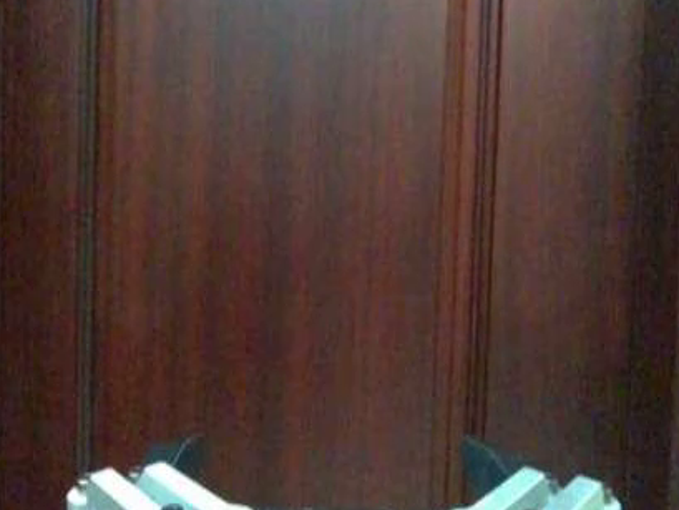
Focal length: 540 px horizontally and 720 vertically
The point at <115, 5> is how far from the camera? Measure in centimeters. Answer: 59.3
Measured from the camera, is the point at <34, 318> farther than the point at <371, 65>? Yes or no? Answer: yes
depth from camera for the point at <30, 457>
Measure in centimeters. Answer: 62.2
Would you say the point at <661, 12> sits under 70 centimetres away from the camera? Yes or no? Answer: yes
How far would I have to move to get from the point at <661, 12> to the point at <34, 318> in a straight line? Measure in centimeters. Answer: 66.4
